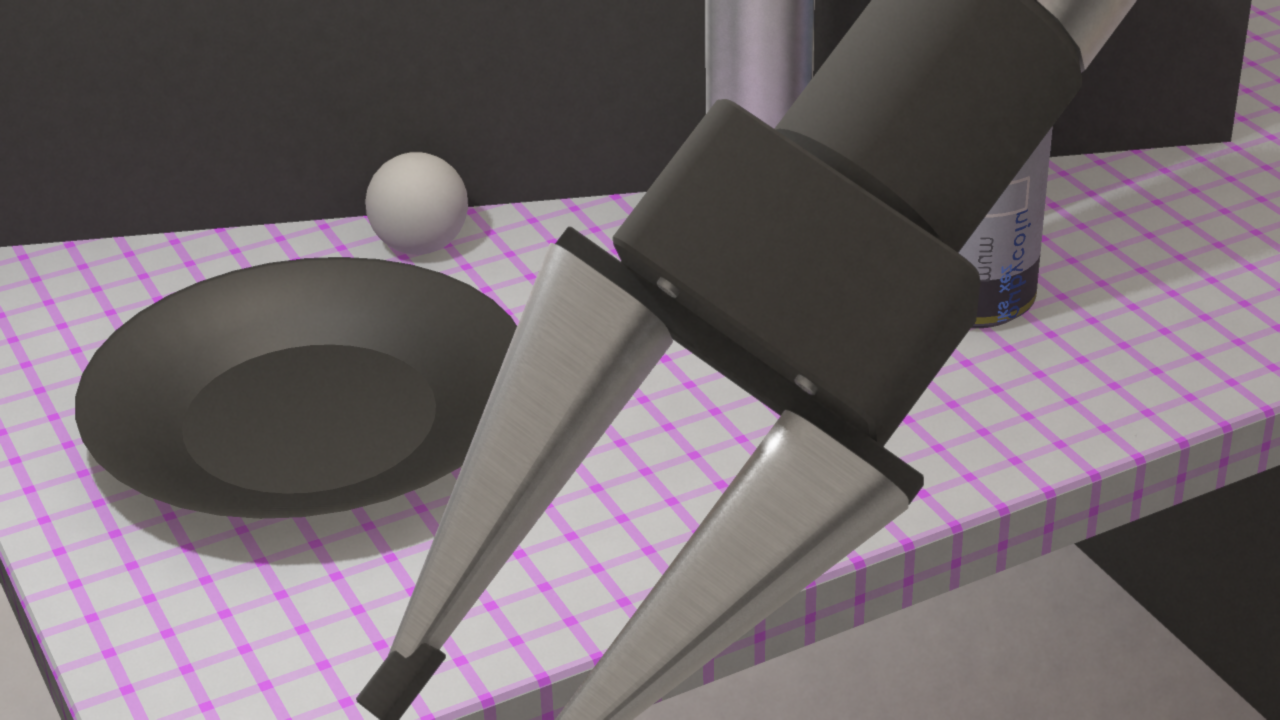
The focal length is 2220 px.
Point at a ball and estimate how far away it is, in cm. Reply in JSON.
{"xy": [416, 203], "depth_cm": 91.4}
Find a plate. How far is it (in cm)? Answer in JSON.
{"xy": [295, 387], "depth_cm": 85.7}
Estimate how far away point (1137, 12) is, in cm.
96.3
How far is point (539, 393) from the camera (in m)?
0.446
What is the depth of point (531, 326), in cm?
44.9
